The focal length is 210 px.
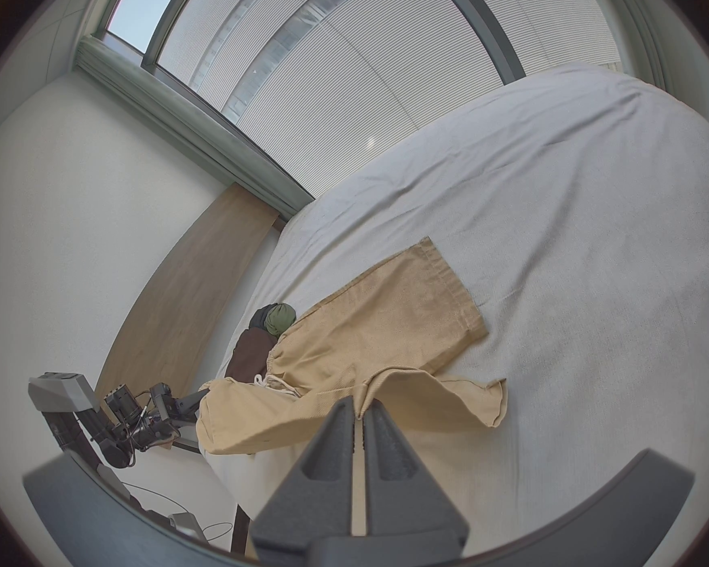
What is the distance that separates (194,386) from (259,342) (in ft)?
1.80

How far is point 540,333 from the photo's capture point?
0.18m

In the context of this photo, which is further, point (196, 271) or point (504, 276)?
point (196, 271)

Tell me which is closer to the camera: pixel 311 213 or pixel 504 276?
pixel 504 276

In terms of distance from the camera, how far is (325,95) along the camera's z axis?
0.87 meters

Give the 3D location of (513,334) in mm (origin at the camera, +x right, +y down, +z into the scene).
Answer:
(190, 60, 208)

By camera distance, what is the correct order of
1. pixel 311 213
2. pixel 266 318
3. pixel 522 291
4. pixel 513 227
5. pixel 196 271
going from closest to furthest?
pixel 522 291
pixel 513 227
pixel 266 318
pixel 196 271
pixel 311 213

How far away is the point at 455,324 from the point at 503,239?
6.29 inches

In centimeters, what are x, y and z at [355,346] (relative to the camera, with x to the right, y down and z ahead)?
(0.1, 10.8, 35.1)

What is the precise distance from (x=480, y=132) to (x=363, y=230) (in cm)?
47.7

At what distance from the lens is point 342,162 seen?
117.2 cm

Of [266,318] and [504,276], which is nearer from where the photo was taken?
[504,276]

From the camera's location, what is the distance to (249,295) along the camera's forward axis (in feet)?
3.76

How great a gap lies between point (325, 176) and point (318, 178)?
0.05m

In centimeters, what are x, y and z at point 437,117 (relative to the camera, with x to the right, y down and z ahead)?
(43.0, -86.7, 88.0)

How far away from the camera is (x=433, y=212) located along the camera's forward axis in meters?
0.43

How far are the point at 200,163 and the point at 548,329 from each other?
1.78 m

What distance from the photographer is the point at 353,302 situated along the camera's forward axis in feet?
1.45

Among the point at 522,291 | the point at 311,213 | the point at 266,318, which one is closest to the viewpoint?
the point at 522,291

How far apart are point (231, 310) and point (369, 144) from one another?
1.20m

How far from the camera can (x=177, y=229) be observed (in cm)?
93.7

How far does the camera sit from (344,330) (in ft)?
1.28

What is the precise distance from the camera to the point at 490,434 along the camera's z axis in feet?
0.55
